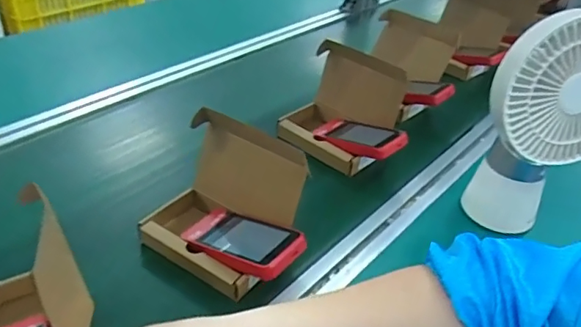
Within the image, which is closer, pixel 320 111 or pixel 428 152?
pixel 428 152

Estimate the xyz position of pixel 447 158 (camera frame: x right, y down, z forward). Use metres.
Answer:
(0.217, -0.007, 0.712)

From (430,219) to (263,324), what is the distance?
0.304 m

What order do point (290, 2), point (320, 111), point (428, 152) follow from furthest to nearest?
point (290, 2) > point (320, 111) > point (428, 152)

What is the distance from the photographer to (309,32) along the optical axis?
0.986m

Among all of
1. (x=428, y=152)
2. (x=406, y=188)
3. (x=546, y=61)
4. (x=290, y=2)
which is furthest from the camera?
(x=290, y=2)

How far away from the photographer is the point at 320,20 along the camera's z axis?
3.606ft

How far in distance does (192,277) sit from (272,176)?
129 millimetres

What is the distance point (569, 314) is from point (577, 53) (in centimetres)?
24.9

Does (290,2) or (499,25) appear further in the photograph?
(290,2)

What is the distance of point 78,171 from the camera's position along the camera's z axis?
725mm

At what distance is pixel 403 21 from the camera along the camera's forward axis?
892 millimetres

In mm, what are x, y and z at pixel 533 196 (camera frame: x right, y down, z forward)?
(264, 36, 559)

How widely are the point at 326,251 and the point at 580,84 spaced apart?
29.0 cm

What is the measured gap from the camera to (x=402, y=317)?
0.356 m

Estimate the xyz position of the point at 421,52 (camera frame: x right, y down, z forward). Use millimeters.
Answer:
(225, -191, 881)

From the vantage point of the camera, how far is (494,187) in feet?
1.856

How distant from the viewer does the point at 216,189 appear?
22.37 inches

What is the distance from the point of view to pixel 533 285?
33.7cm

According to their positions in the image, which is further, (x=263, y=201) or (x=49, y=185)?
(x=49, y=185)

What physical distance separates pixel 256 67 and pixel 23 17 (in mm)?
1685

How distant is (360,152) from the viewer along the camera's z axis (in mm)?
648

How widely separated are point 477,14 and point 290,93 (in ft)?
1.358
